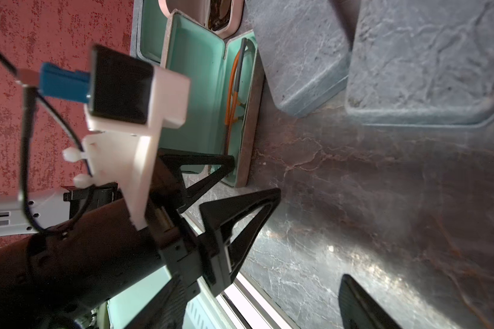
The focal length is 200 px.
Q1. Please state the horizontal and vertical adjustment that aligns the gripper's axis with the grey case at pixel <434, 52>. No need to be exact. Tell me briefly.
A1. The gripper should go 8 centimeters right and 9 centimeters up.

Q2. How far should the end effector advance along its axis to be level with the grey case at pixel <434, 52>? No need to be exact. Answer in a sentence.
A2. The approach-axis offset between the TCP and the grey case at pixel <434, 52> is 5 centimeters.

